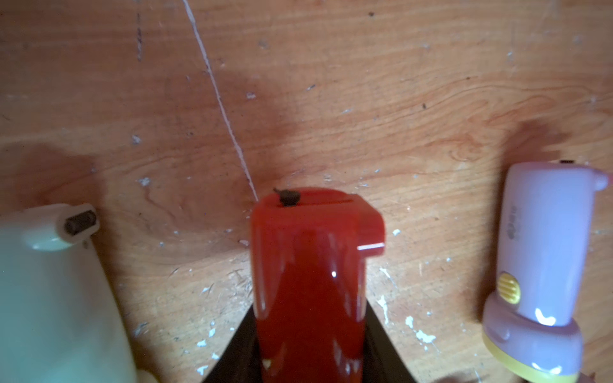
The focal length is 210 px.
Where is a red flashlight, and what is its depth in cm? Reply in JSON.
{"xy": [308, 265], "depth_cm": 6.0}
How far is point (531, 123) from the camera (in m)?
0.14
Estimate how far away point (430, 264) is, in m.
0.14
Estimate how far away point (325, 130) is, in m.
0.11
